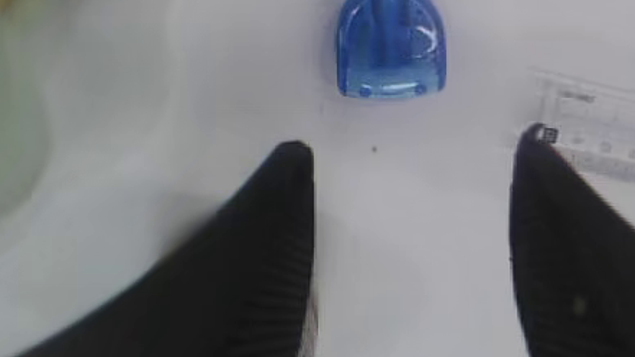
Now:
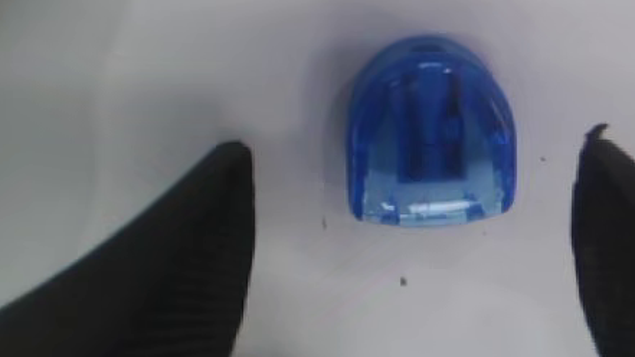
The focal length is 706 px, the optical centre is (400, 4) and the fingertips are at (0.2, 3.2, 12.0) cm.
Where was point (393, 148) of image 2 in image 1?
[366, 47]
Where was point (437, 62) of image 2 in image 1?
out of view
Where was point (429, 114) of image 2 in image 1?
[389, 24]
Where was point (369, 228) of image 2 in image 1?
[350, 100]
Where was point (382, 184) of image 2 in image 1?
[359, 71]
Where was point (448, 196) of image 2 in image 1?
[403, 80]
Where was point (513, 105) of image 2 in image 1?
[444, 19]
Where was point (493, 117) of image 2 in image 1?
[431, 27]
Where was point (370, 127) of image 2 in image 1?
[350, 33]
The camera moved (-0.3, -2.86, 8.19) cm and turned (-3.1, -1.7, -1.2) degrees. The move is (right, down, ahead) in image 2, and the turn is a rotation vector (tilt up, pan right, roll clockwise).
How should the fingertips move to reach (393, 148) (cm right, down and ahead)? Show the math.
Match in image 1: (366, 47)
Lens distortion: small
Without the rotation = (366, 47) rotated by (3.1, 1.7, 1.2) degrees = (387, 8)
Parallax in y = 8 − 148 = -140 px
Pixels from centre = 8 − 4 = 4 px
Depth = (focal length × move down − pixels from centre × move ahead) ÷ parallax = (706 × (-2.86) − 4 × 8.19) ÷ (-140) = (-2019.16 − 32.76) ÷ (-140) = -2051.92 ÷ (-140) = 14.7 cm
Right of the camera = (x − centre x) × depth ÷ focal length = (393 − 400) × 14.7 ÷ 706 = -0.1 cm
Down from the camera = (y − centre y) × depth ÷ focal length = (148 − 4) × 14.7 ÷ 706 = 3.0 cm
From the fingertips = (right, down, depth) − fingertips = (-0.1, 3.0, 14.7) − (0.2, 3.2, 12.0) = (-0.3, -0.2, 2.7) cm
Between the fingers? no
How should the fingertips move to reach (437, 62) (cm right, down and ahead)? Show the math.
Match in image 1: out of view, so can't triangulate
Estimated depth ≈ 14.1 cm
Right of the camera = (x − centre x) × depth ÷ focal length = (437 − 400) × 14.1 ÷ 706 = 0.7 cm
Down from the camera = (y − centre y) × depth ÷ focal length = (62 − 4) × 14.1 ÷ 706 = 1.2 cm
From the fingertips = (right, down, depth) − fingertips = (0.7, 1.2, 14.1) − (0.2, 3.2, 12.0) = (0.5, -2.0, 2.1) cm
Between the fingers? no
